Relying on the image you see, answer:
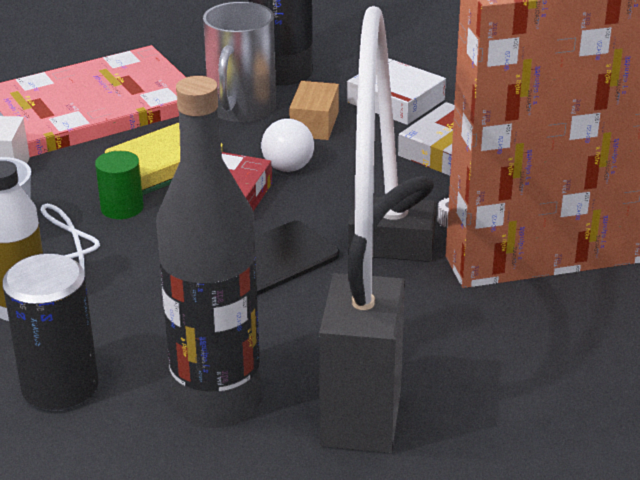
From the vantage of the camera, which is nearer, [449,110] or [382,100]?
[382,100]

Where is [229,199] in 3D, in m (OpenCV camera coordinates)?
(-0.069, -0.031, 1.008)

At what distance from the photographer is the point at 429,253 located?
1.298 metres

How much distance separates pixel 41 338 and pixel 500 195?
432 millimetres

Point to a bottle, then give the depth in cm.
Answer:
(208, 273), 102.1 cm

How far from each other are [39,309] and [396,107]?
596mm

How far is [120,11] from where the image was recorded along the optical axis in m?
1.787

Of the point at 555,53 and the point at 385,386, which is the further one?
the point at 555,53

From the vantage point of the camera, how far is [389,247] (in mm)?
1301

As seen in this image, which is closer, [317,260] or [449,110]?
[317,260]

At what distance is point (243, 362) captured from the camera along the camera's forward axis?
108.4cm

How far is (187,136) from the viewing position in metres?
0.981

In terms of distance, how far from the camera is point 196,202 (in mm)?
999

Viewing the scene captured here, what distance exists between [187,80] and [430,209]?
0.400m

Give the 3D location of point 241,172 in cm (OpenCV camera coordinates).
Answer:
(-8.2, -7.0, 138.8)

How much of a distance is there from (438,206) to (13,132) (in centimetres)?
45.8

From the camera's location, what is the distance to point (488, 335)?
1.210 metres

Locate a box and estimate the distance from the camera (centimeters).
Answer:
(406, 91), 153.4 centimeters

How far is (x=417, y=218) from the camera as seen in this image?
1.296 metres
